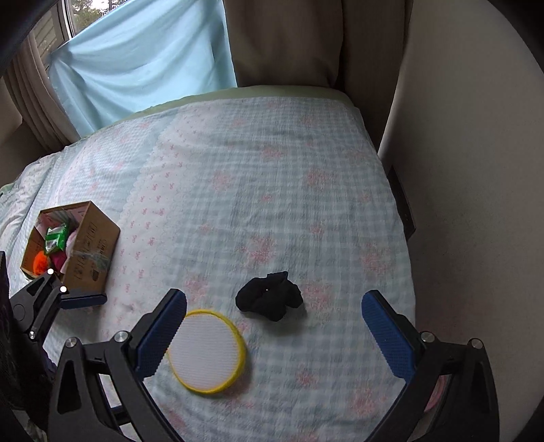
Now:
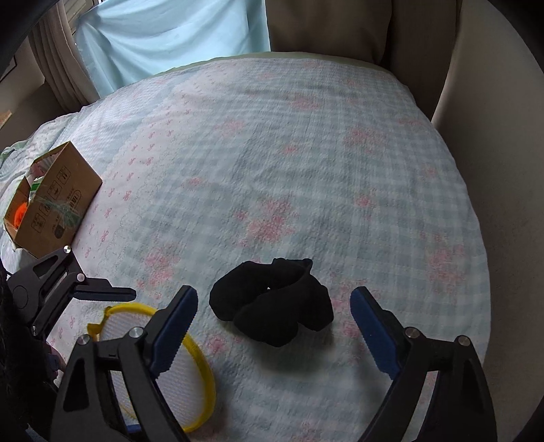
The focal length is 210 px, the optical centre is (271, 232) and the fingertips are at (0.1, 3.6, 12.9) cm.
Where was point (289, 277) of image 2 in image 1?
[277, 282]
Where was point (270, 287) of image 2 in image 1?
[268, 289]
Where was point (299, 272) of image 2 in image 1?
[281, 279]
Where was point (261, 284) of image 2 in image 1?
[263, 288]
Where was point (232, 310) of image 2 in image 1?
[249, 304]
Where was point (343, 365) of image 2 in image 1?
[315, 327]
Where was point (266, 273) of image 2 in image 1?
[264, 282]
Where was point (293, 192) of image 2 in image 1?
[272, 230]
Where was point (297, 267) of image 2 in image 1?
[280, 277]
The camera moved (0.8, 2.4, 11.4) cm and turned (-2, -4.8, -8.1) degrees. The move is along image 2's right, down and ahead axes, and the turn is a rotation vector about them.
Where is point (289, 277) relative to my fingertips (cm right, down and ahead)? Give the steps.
Same point in image 1: (277, 282)
Lens distortion: small
Corrected for the turn = (277, 282) rotated by (2, 4.8, 8.1) degrees = (288, 276)
Shift in x = 288 - 289 = -1 px, too small to triangulate
Depth by eye: about 11.0 cm
Right of the camera = (x - centre x) * depth / focal length = (289 - 271) * 11.0 / 210 = 0.9 cm
Down from the camera = (y - centre y) * depth / focal length = (277 - 232) * 11.0 / 210 = 2.4 cm
Offset = (right, down, depth) - fingertips = (0.9, 2.4, 11.0) - (0.1, 3.6, 12.9) = (0.8, -1.2, -1.9) cm
Between the fingers? maybe
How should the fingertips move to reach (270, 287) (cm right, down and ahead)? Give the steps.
Same point in image 1: (268, 289)
Lens distortion: small
Corrected for the turn = (268, 289) rotated by (2, 4.8, 8.1) degrees = (278, 282)
Shift in x = 278 - 270 = 8 px, too small to triangulate
Depth by eye: about 11.1 cm
Right of the camera = (x - centre x) * depth / focal length = (270 - 271) * 11.1 / 210 = -0.1 cm
Down from the camera = (y - centre y) * depth / focal length = (287 - 232) * 11.1 / 210 = 2.9 cm
Offset = (right, down, depth) - fingertips = (-0.1, 2.9, 11.1) - (0.1, 3.6, 12.9) = (-0.2, -0.7, -1.8) cm
Between the fingers? maybe
